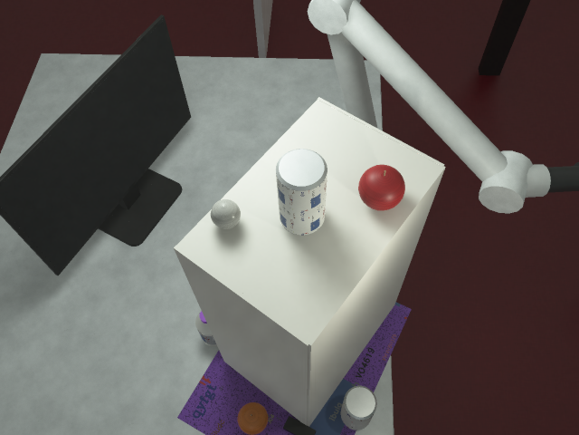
The real-world width of the can at (301,190) is close to 6.2 cm.
To fit around the ball at (225,214), the fingers should spread 4.0 cm.
Of the ball at (225,214) and the block at (298,428), the one with the larger depth is the block.
